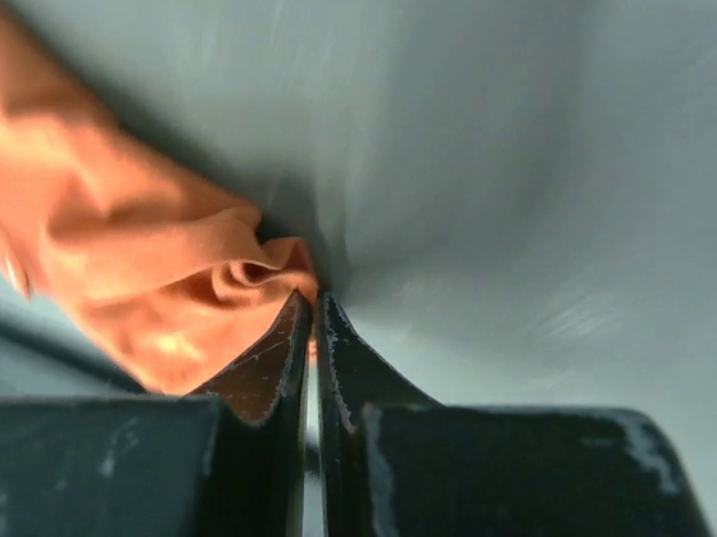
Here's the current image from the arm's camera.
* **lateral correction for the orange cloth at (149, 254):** left
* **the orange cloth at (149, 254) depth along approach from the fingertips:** 8mm
